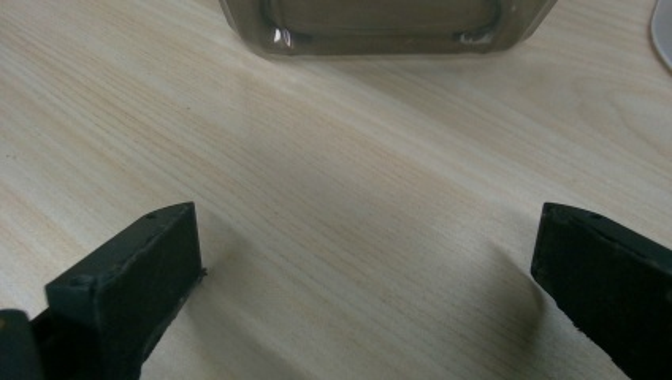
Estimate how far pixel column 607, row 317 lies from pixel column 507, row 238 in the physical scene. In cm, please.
3.9cm.
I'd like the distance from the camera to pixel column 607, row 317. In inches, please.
2.6in.
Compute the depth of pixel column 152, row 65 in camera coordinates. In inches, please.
5.4in.
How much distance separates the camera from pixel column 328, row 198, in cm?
11.0cm.
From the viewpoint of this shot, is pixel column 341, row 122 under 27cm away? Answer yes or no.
Yes.
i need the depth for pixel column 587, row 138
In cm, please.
12.2cm.
